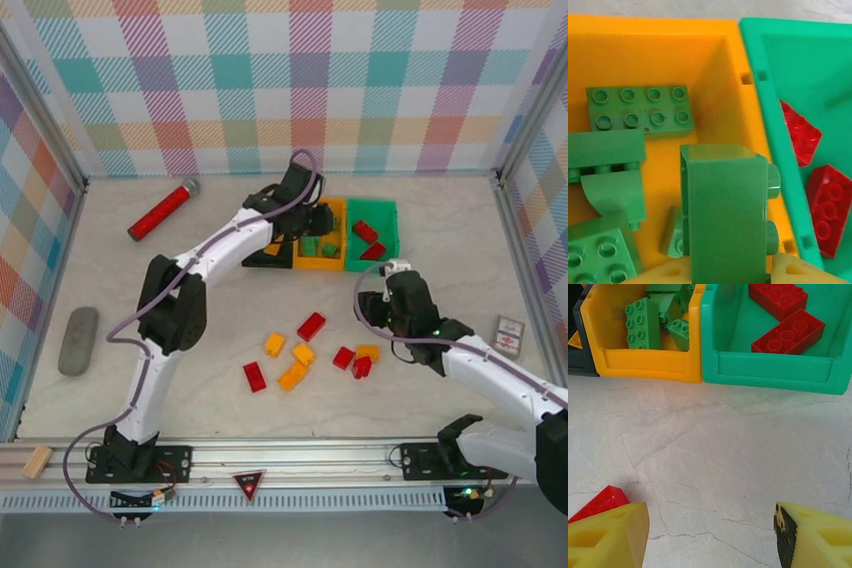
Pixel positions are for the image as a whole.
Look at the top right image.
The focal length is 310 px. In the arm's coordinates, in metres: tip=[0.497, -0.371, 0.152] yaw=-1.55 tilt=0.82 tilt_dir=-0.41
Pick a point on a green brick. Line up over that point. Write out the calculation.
Green brick: pixel (724, 228)
Spot straight below the gripper: (732, 275)
Gap right in the picture ~ -0.011 m
Gap up in the picture ~ 0.012 m
Picture right, in the arm's axes = (cos(yaw), sin(yaw)) = (cos(-1.55), sin(-1.55)) = (0.021, -1.000)
Picture up, in the arm's axes = (-sin(yaw), cos(yaw)) = (1.000, 0.021)
Move = gap right * picture right + gap up * picture up = -0.011 * (0.021, -1.000) + 0.012 * (1.000, 0.021) = (0.012, 0.011) m
Target = tip + move = (0.497, -0.371) + (0.012, 0.011) = (0.509, -0.360) m
Distance to move = sqrt(0.012**2 + 0.011**2) = 0.016 m
Lined up before moving (within 0.02 m)? 0.016 < 0.02, so yes
